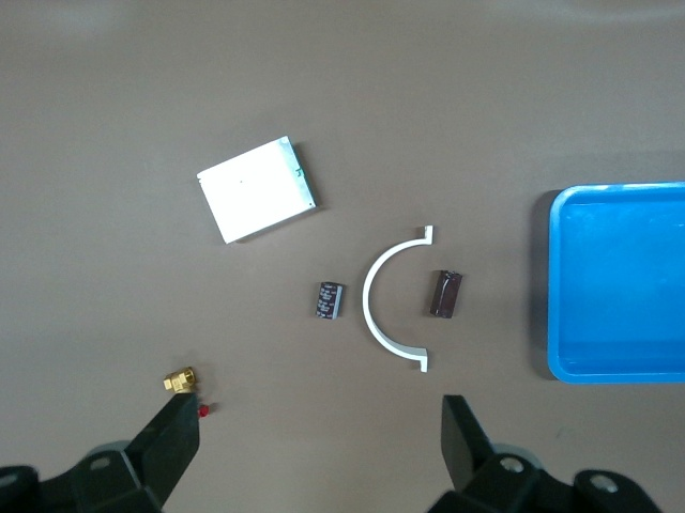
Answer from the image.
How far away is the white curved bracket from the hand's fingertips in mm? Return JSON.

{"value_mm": 420}

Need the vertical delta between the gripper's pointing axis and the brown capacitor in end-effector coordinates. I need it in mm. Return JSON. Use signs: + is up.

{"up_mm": 2}

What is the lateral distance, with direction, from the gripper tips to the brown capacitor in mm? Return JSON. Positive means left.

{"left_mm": -149}

